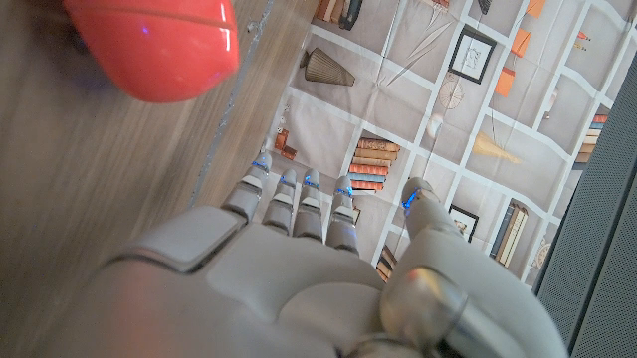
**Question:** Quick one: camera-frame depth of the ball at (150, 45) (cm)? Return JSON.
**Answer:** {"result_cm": 8.0}

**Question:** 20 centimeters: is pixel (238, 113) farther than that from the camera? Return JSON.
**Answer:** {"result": true}

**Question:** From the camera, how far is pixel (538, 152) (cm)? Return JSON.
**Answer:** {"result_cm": 59.9}

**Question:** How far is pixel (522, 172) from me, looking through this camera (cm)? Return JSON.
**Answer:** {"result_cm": 60.0}

